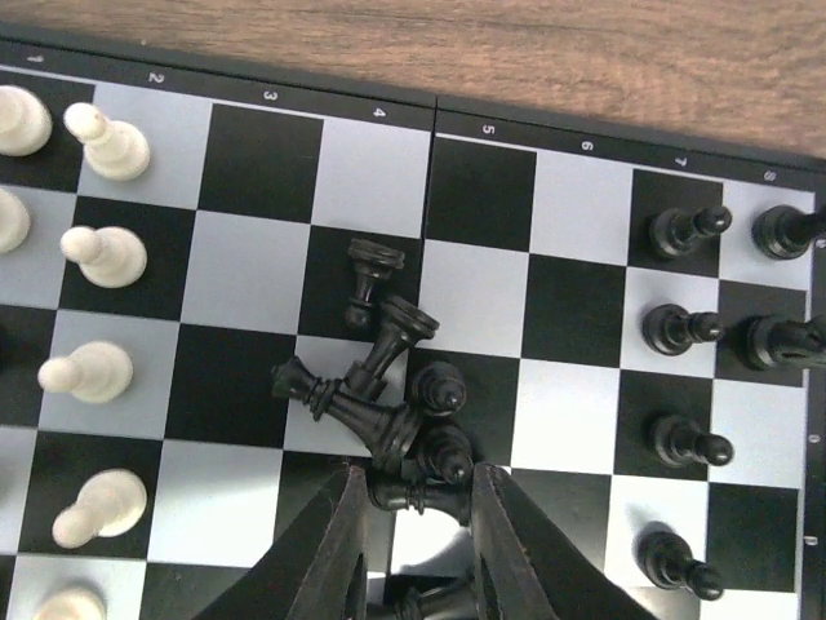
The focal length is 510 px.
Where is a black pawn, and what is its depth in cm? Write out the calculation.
Pixel: (377, 261)
Edge pixels: (352, 327), (379, 245)
Span in pixels = sqrt((379 - 352)^2 + (327 - 245)^2) = 86 px
Actual span ≈ 2.4 cm
Distance from the camera = focal length * actual span / span in pixels = 510 * 2.4 / 86 = 14.2 cm
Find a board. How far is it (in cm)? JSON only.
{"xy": [514, 209], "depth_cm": 15.3}
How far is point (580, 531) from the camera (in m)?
0.15
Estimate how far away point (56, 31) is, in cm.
13.9
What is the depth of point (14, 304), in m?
0.13
